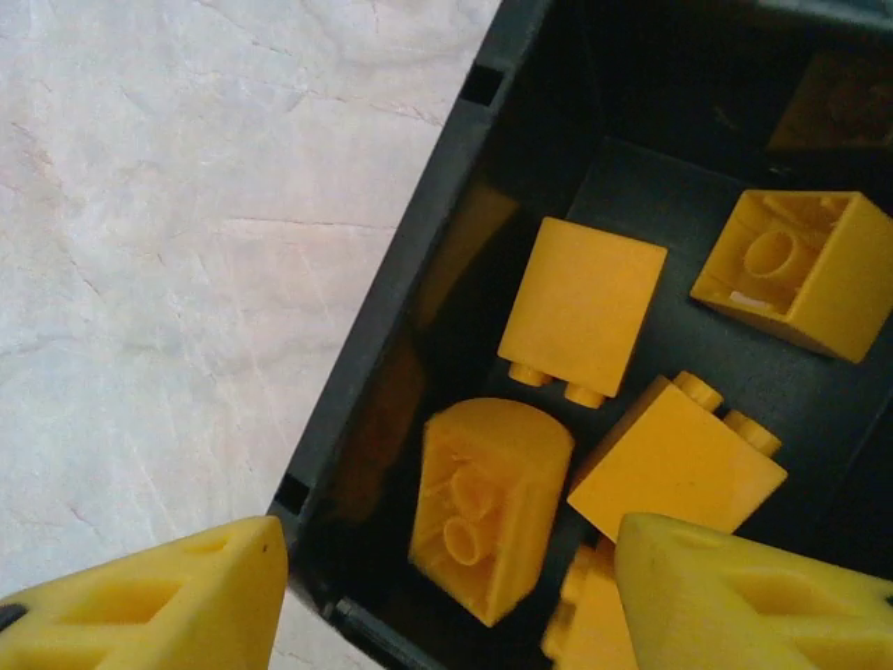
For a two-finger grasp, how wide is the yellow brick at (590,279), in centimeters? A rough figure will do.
3 cm
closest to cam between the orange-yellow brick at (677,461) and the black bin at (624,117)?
The orange-yellow brick
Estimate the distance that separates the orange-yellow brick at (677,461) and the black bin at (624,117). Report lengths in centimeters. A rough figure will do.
9 cm
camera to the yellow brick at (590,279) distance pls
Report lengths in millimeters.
136 mm
